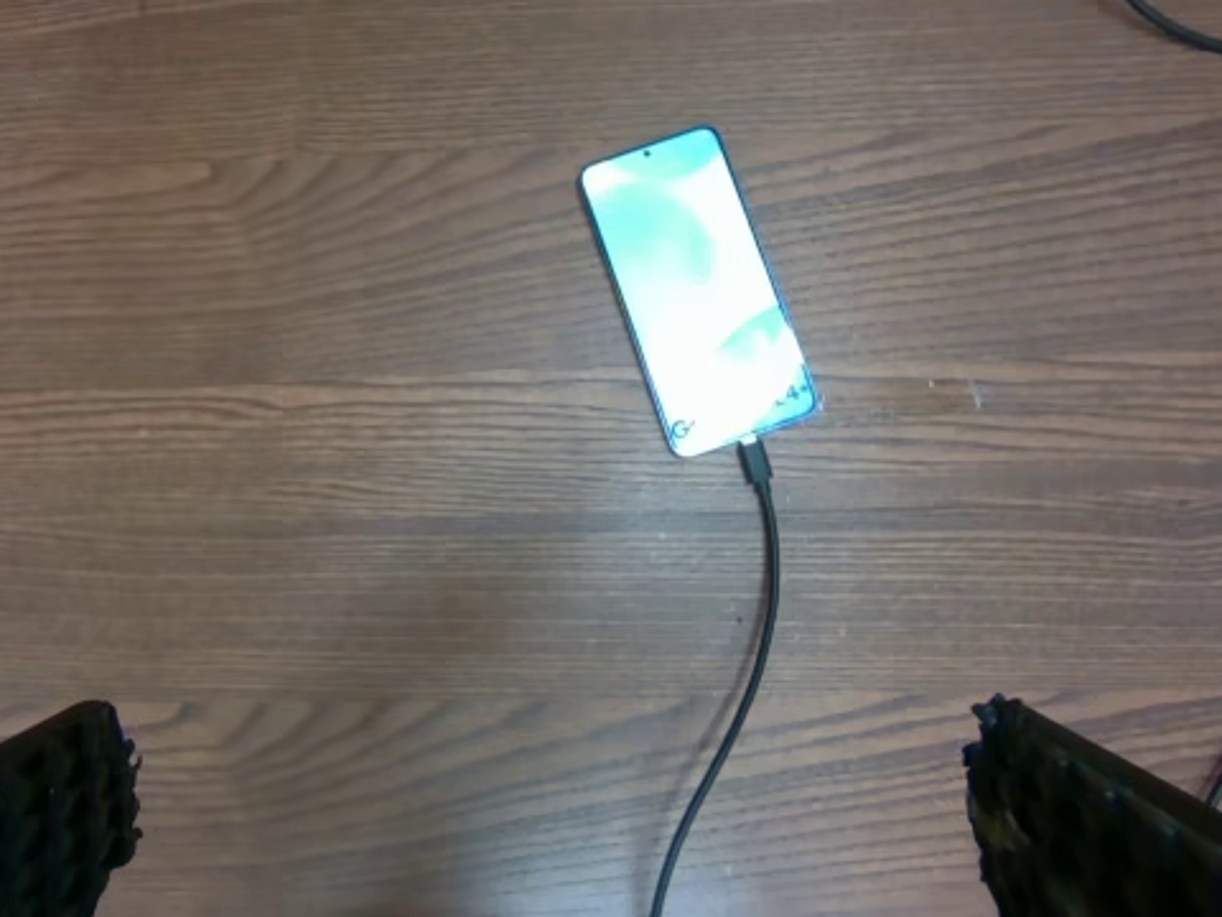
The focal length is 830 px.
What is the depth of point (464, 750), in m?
0.407
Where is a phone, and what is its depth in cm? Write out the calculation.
Pixel: (706, 309)
Opposite edges: (647, 144), (749, 437)
Apparent size = √((749 - 647)² + (437 - 144)²) = 310 px
Physical size ≈ 15.7 cm
Depth = focal length × physical size / apparent size = 830 × 15.7 / 310 = 42.0 cm
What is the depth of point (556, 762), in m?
0.404
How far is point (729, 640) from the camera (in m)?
0.404
